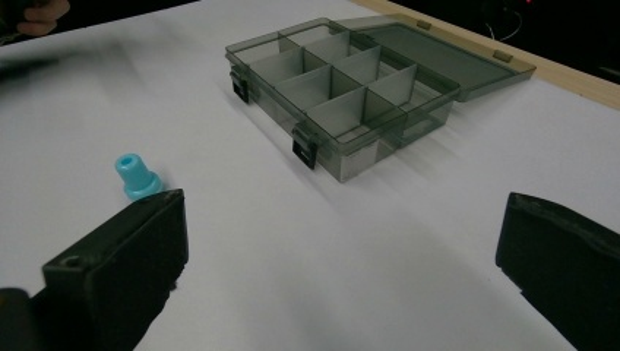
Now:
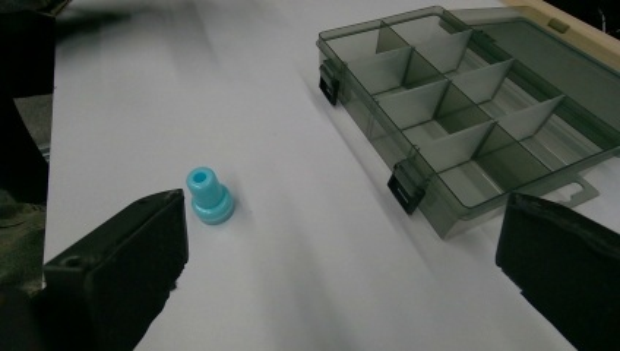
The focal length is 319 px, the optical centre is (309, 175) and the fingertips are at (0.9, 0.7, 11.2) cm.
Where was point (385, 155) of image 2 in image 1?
[288, 129]
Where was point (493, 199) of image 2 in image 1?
[363, 135]
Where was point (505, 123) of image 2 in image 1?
[374, 88]
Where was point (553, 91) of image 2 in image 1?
[410, 62]
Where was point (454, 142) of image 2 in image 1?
[337, 106]
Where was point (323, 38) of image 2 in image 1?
[231, 51]
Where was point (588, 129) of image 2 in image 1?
[437, 85]
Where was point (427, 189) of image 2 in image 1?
[317, 142]
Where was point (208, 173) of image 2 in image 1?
[134, 157]
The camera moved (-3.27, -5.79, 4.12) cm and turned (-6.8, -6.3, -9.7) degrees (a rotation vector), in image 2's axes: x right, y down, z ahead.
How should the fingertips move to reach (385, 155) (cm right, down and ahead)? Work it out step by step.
In image 1: (288, 129)
Lens distortion: small
Corrected for the turn = (288, 129) rotated by (6.8, 6.3, 9.7) degrees = (334, 90)
Shift in y = 90 - 155 = -65 px
Pixels from centre = 90 - 175 = -85 px
Depth = (focal length * move down - pixels from centre * move ahead) / shift = (319 * (-5.79) - (-85) * 4.12) / (-65) = (-1847.01 - (-350.2)) / (-65) = -1496.81 / (-65) = 23.0 cm
Right of the camera = (x - centre x) * depth / focal length = (385 - 309) * 23.0 / 319 = 5.5 cm
Down from the camera = (y - centre y) * depth / focal length = (155 - 175) * 23.0 / 319 = -1.4 cm
Offset = (right, down, depth) - fingertips = (5.5, -1.4, 23.0) - (0.9, 0.7, 11.2) = (4.6, -2.1, 11.8) cm
Between the fingers? no
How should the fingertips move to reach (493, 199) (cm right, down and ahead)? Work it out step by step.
In image 1: (363, 135)
Lens distortion: small
Corrected for the turn = (363, 135) rotated by (6.8, 6.3, 9.7) degrees = (411, 108)
Shift in y = 108 - 199 = -91 px
Pixels from centre = 108 - 175 = -67 px
Depth = (focal length * move down - pixels from centre * move ahead) / shift = (319 * (-5.79) - (-67) * 4.12) / (-91) = (-1847.01 - (-276.04)) / (-91) = -1570.97 / (-91) = 17.3 cm
Right of the camera = (x - centre x) * depth / focal length = (493 - 309) * 17.3 / 319 = 10.0 cm
Down from the camera = (y - centre y) * depth / focal length = (199 - 175) * 17.3 / 319 = 1.3 cm
Offset = (right, down, depth) - fingertips = (10.0, 1.3, 17.3) - (0.9, 0.7, 11.2) = (9.1, 0.6, 6.1) cm
Between the fingers? no
